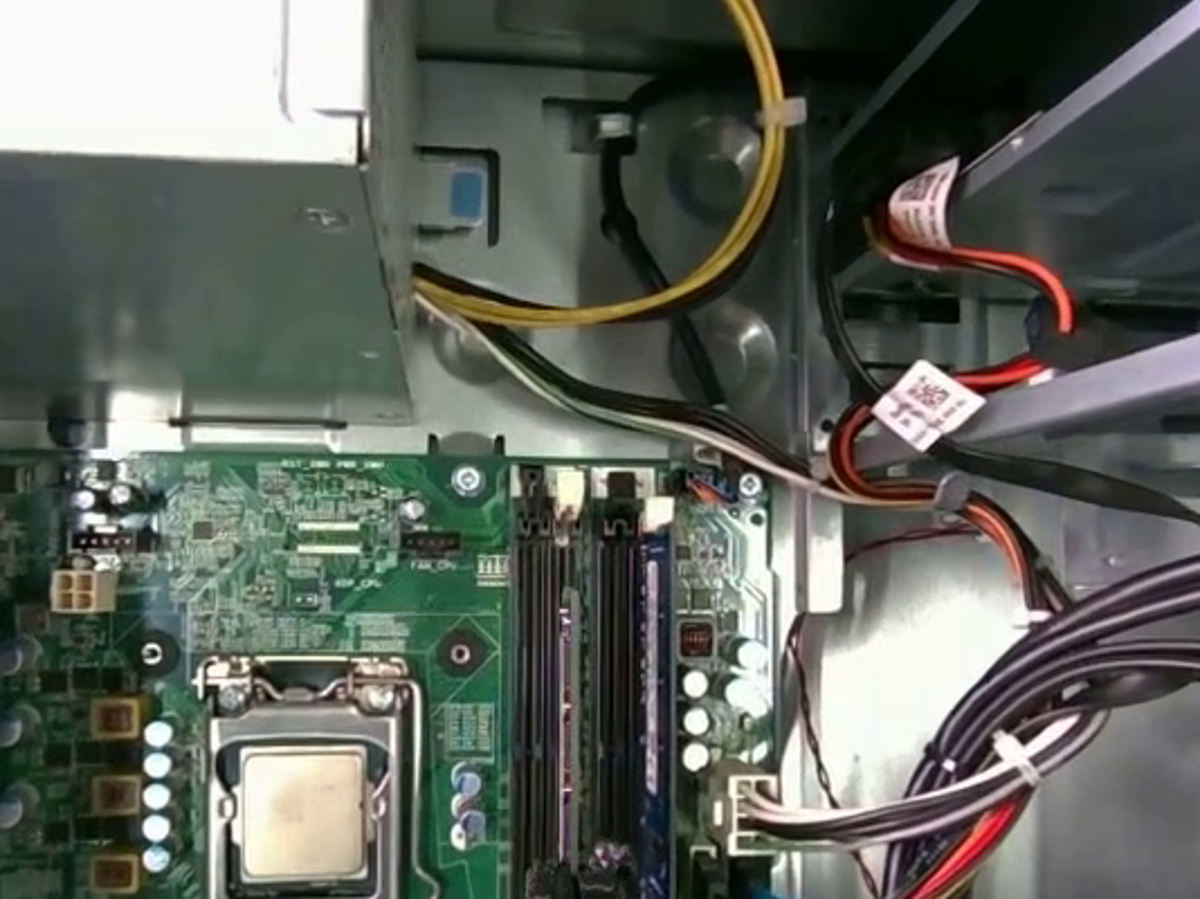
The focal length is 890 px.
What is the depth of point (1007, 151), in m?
0.164
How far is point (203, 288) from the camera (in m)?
0.120
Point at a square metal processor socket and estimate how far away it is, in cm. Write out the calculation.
Pixel: (302, 830)
Opposite edges: (301, 747), (301, 882)
Apparent size = 882 − 747 = 135 px
Real size ≈ 3.2 cm
Depth = focal length × real size ÷ apparent size = 890 × 3.2 ÷ 135 = 21.1 cm
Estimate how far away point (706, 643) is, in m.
0.221
